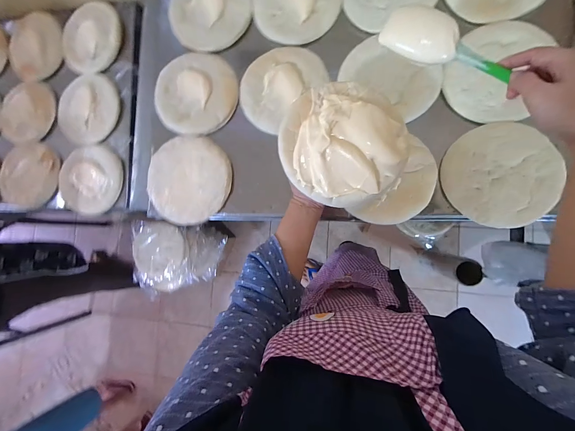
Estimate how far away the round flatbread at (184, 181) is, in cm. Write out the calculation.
Endpoints: (187, 135), (187, 225)
Actual size ≈ 20.9 cm
Size in the image = 225 - 135 = 90 px
Focal length ≈ 260 px
Depth = focal length * actual size / size in the image = 260 * 20.9 / 90 = 60.4 cm
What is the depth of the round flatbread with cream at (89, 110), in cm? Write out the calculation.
Endpoints: (90, 74), (89, 145)
Actual size ≈ 20.8 cm
Size in the image = sqrt((90 - 89)^2 + (145 - 74)^2) = 71 px
Depth = focal length * actual size / size in the image = 260 * 20.8 / 71 = 76.2 cm
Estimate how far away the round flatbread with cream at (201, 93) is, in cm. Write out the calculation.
Endpoints: (154, 93), (238, 93)
Actual size ≈ 19.9 cm
Size in the image = 238 - 154 = 84 px
Depth = focal length * actual size / size in the image = 260 * 19.9 / 84 = 61.6 cm
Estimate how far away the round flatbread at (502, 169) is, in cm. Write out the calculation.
Endpoints: (439, 175), (566, 175)
Actual size ≈ 24.6 cm
Size in the image = 566 - 439 = 127 px
Depth = focal length * actual size / size in the image = 260 * 24.6 / 127 = 50.4 cm
